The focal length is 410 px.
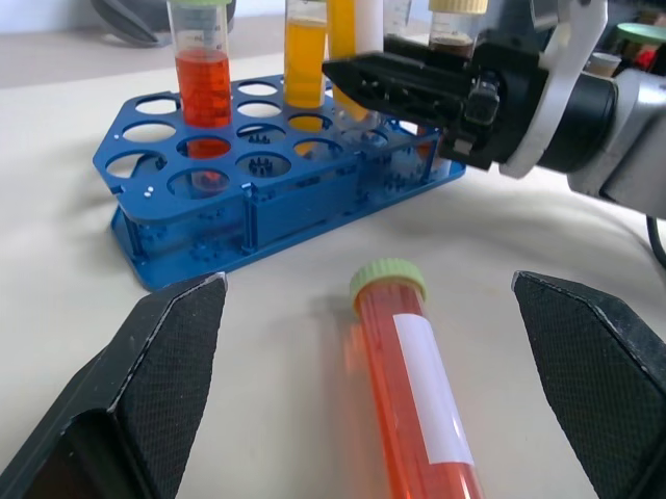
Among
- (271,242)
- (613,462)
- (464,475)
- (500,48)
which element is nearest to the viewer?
(613,462)

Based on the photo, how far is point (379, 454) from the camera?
15.3 centimetres

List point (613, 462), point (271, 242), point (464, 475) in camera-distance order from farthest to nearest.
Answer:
point (271, 242), point (464, 475), point (613, 462)

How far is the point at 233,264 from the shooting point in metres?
0.216

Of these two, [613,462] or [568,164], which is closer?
[613,462]

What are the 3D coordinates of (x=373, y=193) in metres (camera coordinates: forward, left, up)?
(0.266, -0.026, 0.037)

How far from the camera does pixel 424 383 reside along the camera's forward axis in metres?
0.150

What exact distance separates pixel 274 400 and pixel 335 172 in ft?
0.414

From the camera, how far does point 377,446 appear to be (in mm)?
155

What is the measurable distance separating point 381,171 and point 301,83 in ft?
0.257

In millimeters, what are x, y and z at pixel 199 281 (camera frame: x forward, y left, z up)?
(89, 29, -7)

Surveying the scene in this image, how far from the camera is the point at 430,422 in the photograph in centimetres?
14.0

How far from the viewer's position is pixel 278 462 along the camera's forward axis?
146mm

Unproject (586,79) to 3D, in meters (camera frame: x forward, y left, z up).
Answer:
(0.196, -0.122, 0.083)

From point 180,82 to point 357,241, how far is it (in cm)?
13.6

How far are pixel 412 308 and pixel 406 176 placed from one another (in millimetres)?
135

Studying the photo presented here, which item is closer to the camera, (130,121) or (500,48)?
(500,48)

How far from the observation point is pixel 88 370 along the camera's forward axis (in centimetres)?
6.3

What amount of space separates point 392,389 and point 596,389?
86 millimetres

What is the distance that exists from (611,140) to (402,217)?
122 mm

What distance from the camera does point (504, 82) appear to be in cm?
18.6

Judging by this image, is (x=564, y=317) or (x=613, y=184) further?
(x=613, y=184)

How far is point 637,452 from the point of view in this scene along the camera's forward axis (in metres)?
0.062
